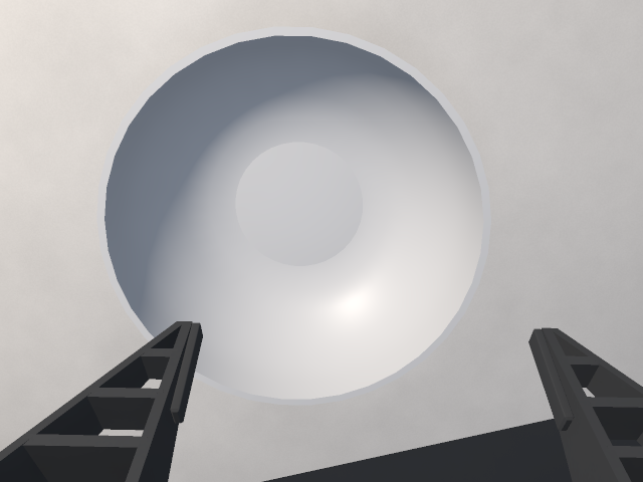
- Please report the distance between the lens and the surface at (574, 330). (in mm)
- Approximately 286 millimeters
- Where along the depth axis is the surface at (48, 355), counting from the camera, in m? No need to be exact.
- Approximately 0.29 meters
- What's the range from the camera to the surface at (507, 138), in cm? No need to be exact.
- Approximately 26 centimeters
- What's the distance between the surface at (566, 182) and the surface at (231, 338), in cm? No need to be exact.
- Approximately 18 centimeters
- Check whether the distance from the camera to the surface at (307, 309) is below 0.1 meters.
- No
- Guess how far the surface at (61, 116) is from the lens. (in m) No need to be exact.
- Approximately 0.25 meters
